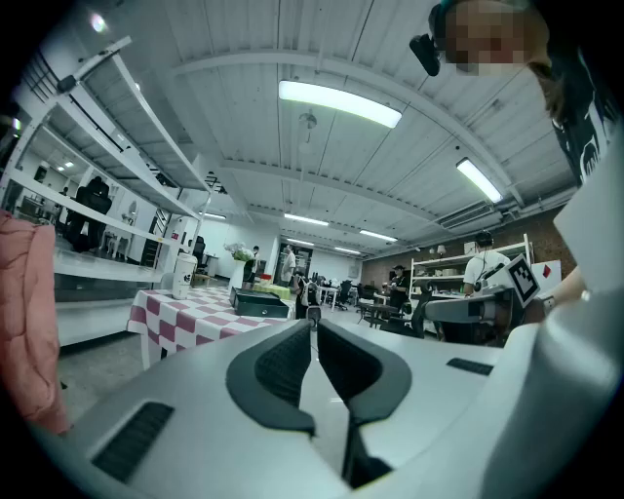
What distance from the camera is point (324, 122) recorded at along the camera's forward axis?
1.585 m

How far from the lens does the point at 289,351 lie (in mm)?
77

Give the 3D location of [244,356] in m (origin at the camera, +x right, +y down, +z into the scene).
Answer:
(-0.032, 0.052, 0.057)

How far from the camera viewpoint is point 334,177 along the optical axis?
8.837 ft

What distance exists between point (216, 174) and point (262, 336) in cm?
352.2

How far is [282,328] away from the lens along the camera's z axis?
0.088 m

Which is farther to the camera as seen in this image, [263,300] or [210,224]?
[210,224]

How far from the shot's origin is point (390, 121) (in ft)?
3.559

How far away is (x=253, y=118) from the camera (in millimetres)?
1613

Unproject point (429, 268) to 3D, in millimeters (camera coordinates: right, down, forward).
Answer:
(3403, 589, 3605)

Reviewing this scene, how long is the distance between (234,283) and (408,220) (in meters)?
4.220

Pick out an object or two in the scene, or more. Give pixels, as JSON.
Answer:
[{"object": "box", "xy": [261, 304]}]

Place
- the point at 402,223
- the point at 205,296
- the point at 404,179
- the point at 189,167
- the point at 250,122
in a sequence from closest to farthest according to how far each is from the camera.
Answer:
the point at 205,296
the point at 189,167
the point at 250,122
the point at 404,179
the point at 402,223

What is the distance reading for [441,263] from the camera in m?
3.120

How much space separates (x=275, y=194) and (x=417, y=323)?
3.944 m

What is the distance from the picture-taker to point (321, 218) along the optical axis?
4.636m

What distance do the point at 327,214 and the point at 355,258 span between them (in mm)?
1977

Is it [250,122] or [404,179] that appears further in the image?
[404,179]
